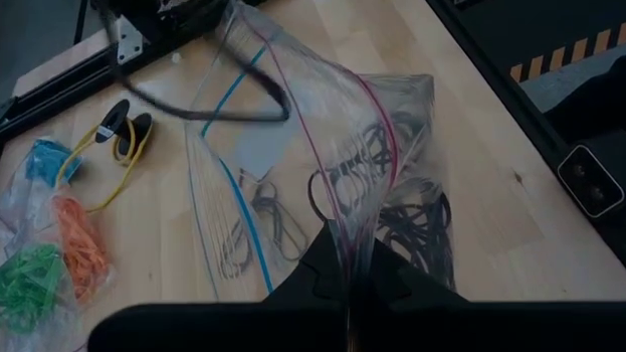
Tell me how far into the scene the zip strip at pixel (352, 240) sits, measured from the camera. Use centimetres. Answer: 8.8
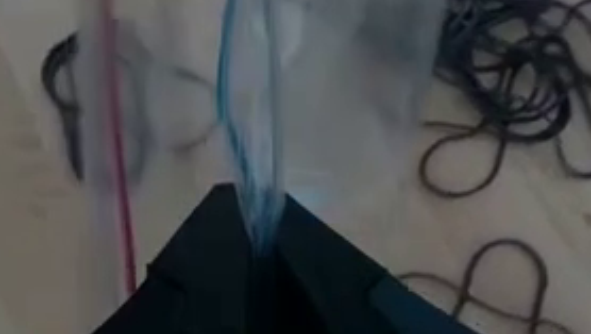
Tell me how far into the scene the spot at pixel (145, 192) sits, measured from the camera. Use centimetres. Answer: 28.7
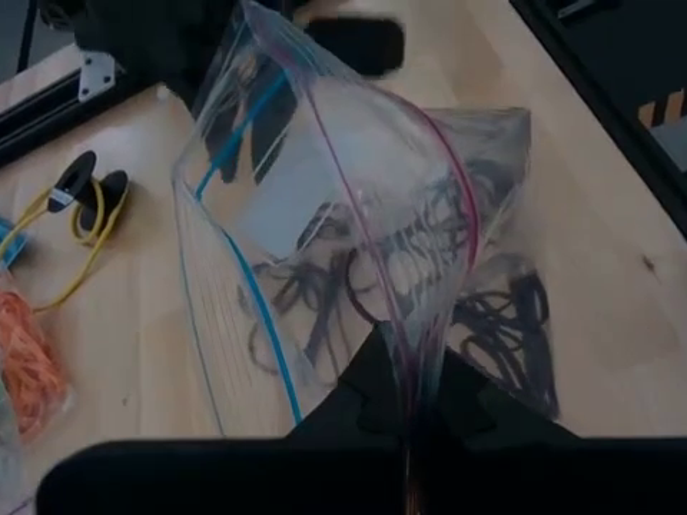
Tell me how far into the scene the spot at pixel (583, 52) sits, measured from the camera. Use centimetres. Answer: 33.0
